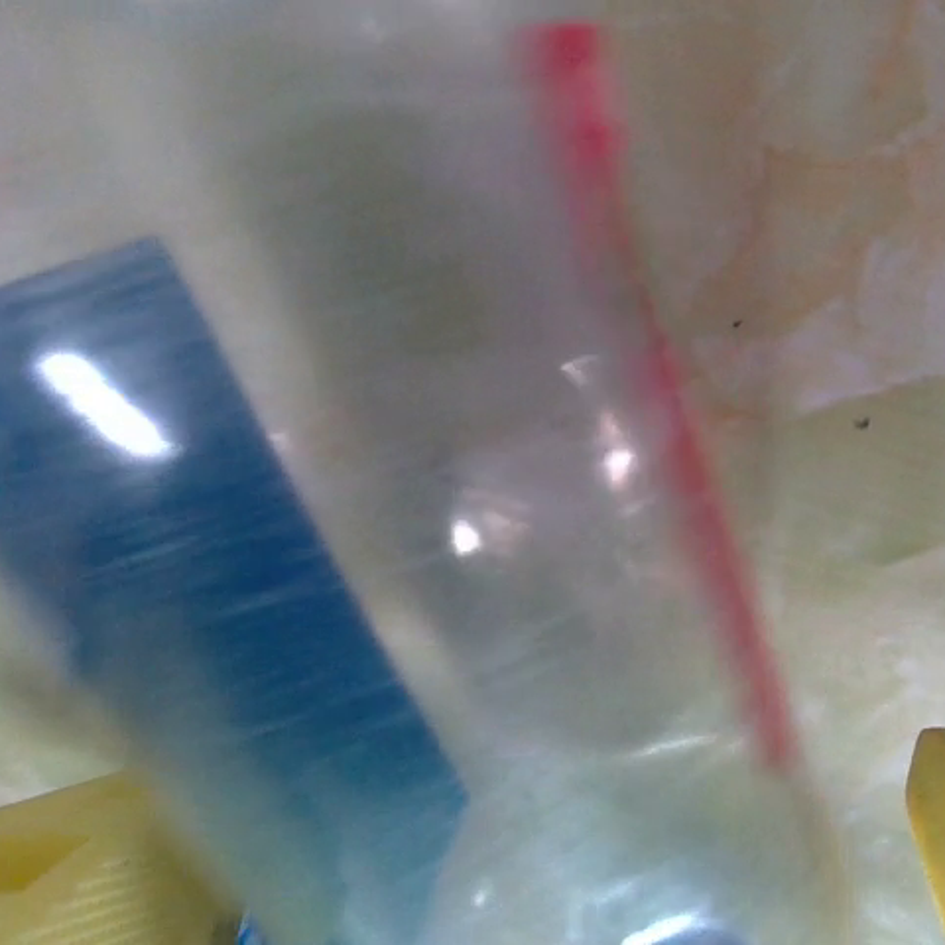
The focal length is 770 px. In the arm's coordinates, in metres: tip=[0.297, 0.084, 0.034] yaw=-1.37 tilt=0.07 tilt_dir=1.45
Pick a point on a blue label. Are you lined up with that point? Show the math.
Blue label: pixel (231, 532)
Spot straight below the gripper: (592, 658)
Gap right in the image ~ -0.048 m
Gap up in the image ~ 0.023 m
Image right, in the arm's axes = (cos(yaw), sin(yaw)) = (cos(-1.37), sin(-1.37)) = (0.199, -0.980)
Image up, in the arm's axes = (-sin(yaw), cos(yaw)) = (0.980, 0.199)
Move = gap right * image right + gap up * image up = -0.048 * (0.199, -0.980) + 0.023 * (0.980, 0.199) = (0.013, 0.052) m
Target = tip + move = (0.297, 0.084) + (0.013, 0.052) = (0.310, 0.136) m
Distance to move = sqrt(0.013**2 + 0.052**2) = 0.054 m
Lined up (within 0.02 m)? 0.054 >= 0.02, so no
